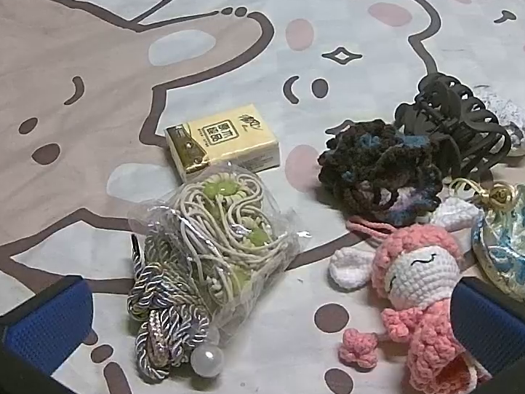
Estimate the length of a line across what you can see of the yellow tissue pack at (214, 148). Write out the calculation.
Physical span ≈ 7.5 cm
Edge pixels: (172, 159), (272, 133)
Span in pixels = √((272 - 172)² + (159 - 133)²) = 103 px
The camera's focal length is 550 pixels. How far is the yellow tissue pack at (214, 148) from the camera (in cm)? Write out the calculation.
Distance = focal length × physical span / span in pixels = 550 × 7.5 / 103 = 40.0 cm
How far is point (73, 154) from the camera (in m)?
0.416
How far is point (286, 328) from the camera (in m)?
0.316
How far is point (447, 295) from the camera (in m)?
0.288
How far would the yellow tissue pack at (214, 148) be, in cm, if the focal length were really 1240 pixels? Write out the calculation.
Distance = focal length × physical span / span in pixels = 1240 × 7.5 / 103 = 90.3 cm
